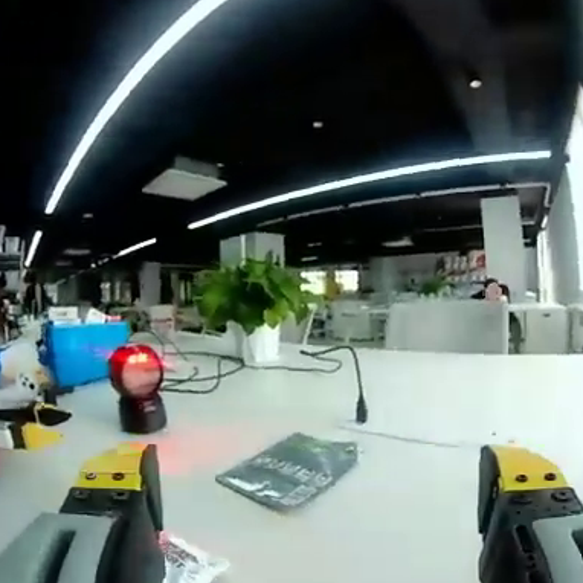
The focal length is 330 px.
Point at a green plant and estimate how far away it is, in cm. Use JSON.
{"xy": [252, 302], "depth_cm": 89.2}
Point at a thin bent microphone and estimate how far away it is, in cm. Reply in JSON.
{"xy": [360, 409], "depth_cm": 47.4}
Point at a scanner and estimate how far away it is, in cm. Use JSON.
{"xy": [138, 388], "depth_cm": 41.2}
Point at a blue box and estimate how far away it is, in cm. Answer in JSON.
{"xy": [84, 353], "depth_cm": 60.3}
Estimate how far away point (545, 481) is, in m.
0.068
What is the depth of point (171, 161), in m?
3.405
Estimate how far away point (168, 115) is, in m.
2.552
